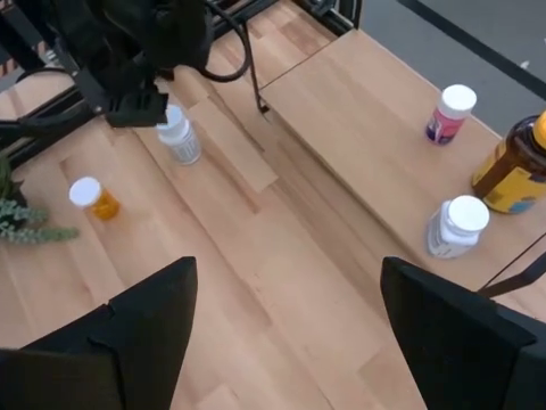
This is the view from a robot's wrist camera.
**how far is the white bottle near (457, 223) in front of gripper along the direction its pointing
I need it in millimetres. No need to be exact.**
Around 244 mm.

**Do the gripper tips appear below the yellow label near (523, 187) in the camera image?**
Yes.

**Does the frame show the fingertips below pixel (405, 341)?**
No.

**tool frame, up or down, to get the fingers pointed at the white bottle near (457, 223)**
Down.

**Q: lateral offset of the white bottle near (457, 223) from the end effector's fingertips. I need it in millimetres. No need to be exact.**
188 mm to the right.

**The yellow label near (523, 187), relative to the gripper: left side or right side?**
Right.

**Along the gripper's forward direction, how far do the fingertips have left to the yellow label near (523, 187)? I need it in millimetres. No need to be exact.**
Around 273 mm.

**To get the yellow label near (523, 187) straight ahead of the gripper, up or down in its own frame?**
Down.

